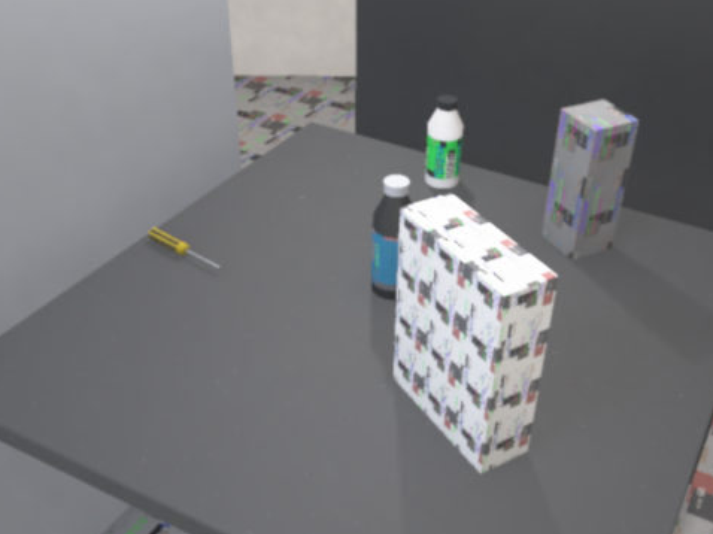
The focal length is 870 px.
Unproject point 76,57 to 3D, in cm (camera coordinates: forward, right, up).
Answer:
(124.9, -38.6, 29.0)

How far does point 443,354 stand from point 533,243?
406mm

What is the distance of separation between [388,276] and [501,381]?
12.34 inches

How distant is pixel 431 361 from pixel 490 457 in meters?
0.112

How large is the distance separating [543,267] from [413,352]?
203 millimetres

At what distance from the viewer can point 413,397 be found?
37.36 inches

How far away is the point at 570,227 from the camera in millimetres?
1163

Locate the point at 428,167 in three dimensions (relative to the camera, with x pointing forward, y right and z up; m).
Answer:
(1.334, 0.112, 0.151)

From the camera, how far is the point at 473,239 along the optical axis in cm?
80.8

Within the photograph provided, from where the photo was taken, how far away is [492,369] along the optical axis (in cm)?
78.6

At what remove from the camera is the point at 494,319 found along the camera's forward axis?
0.761 metres

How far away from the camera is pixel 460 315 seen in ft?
2.661

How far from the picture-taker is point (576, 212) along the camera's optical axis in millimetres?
1143

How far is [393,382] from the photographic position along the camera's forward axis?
97.6cm

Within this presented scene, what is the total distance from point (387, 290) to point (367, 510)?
33.9 cm

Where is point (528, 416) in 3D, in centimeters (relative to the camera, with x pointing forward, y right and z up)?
(85.5, 17.3, -15.0)

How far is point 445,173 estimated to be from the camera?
4.347ft
